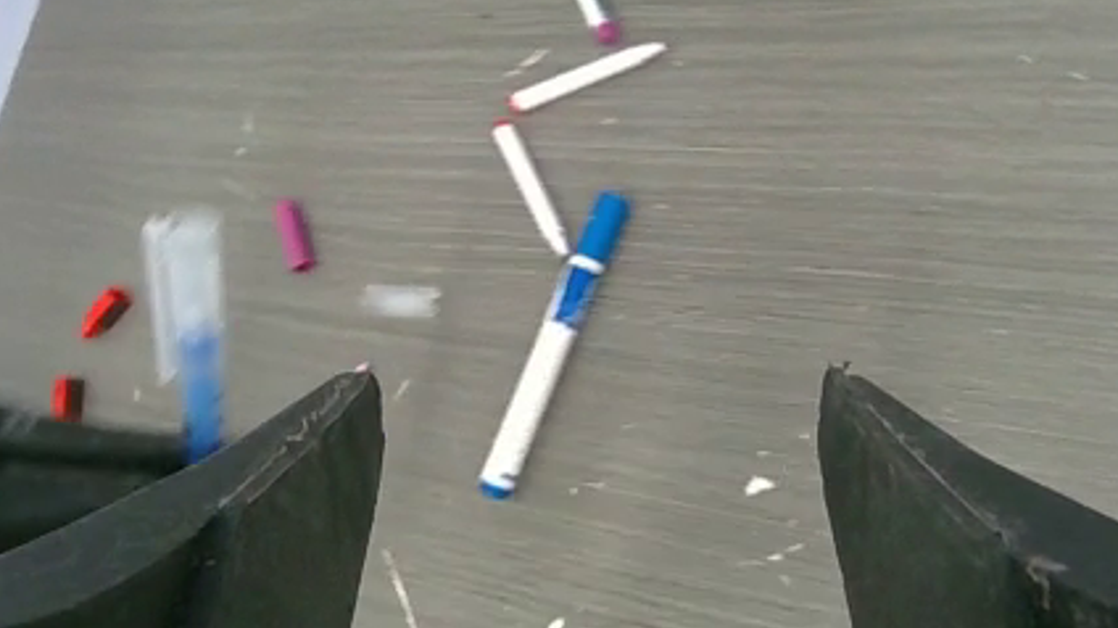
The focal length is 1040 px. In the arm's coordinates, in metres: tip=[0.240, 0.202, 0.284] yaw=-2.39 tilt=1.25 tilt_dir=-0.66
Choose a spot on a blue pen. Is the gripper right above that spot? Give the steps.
Blue pen: at (576, 291)
Where the gripper would land: (924, 537)
Gap right in the picture ≈ -0.137 m
Gap up in the picture ≈ 0.110 m
Picture right, in the arm's axes = (cos(yaw), sin(yaw)) = (cos(-2.39), sin(-2.39)) = (-0.731, -0.683)
Picture up, in the arm's axes = (-sin(yaw), cos(yaw)) = (0.683, -0.731)
Move = gap right · picture right + gap up · picture up = -0.137 · (-0.731, -0.683) + 0.110 · (0.683, -0.731) = (0.175, 0.013) m
Target = tip + move = (0.240, 0.202) + (0.175, 0.013) = (0.415, 0.215) m
Distance to move = √(0.175² + 0.013²) = 0.175 m
Lined up (within 0.02 m)? 0.175 ≥ 0.02, so no
